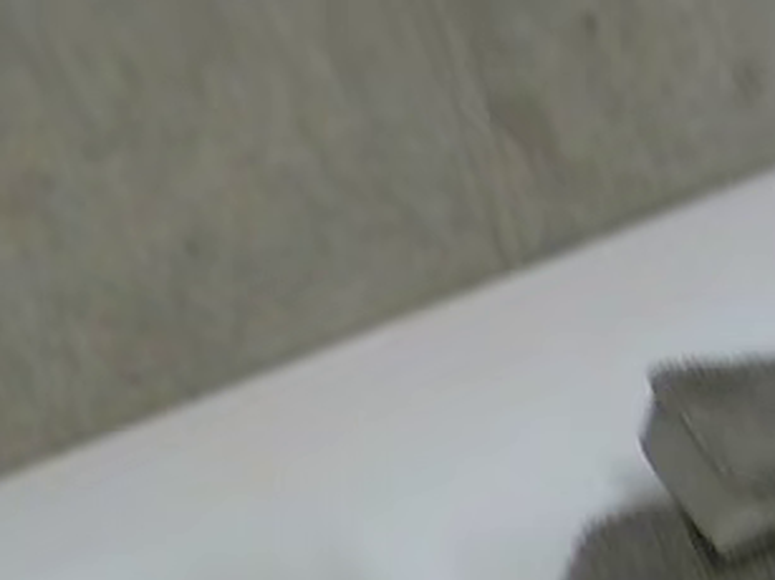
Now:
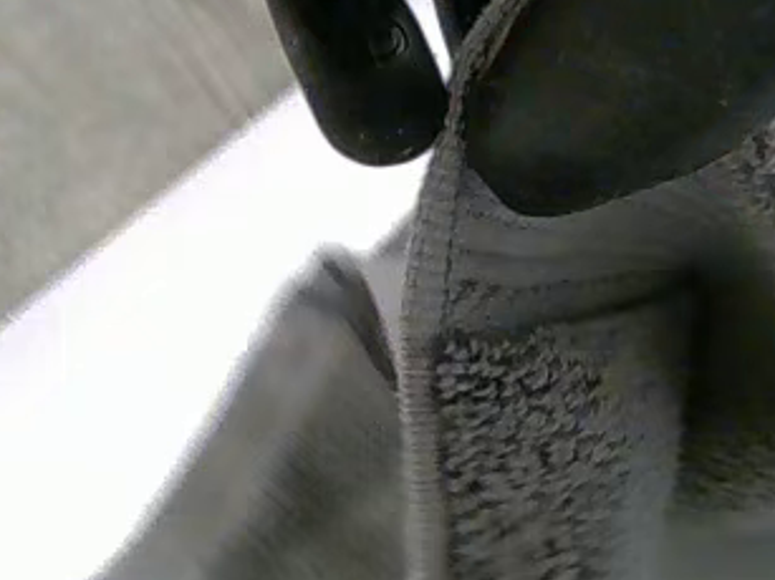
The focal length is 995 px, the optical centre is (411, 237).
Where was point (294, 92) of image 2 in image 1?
[576, 251]
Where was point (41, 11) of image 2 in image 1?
[355, 104]
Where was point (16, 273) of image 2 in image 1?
[241, 350]
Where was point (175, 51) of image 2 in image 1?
[471, 176]
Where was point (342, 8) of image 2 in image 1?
moved
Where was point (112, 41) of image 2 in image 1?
[413, 149]
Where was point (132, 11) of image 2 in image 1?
[443, 125]
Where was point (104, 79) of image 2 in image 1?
[392, 185]
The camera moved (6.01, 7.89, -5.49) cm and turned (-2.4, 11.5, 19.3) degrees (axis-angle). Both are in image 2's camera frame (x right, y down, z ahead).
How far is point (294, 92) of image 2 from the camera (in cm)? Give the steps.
Same point in image 1: (576, 251)
Lens distortion: small
Corrected for the turn = (576, 251) rotated by (2.4, -11.5, -19.3) degrees = (367, 189)
Shift in y = 189 - 92 = 97 px
Pixels from centre = 189 - 237 = -48 px
Depth = (focal length * move down - pixels from centre * move ahead) / shift = (995 * 7.89 - (-48) * (-5.49)) / 97 = (7850.55 - 263.52) / 97 = 7587.03 / 97 = 78.2 cm
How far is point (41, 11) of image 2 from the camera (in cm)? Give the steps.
Same point in image 1: (355, 104)
Lens distortion: small
Corrected for the turn = (355, 104) rotated by (2.4, -11.5, -19.3) degrees = (102, 118)
Shift in y = 118 - 11 = 107 px
Pixels from centre = 118 - 237 = -119 px
Depth = (focal length * move down - pixels from centre * move ahead) / shift = (995 * 7.89 - (-119) * (-5.49)) / 107 = (7850.55 - 653.31) / 107 = 7197.24 / 107 = 67.3 cm
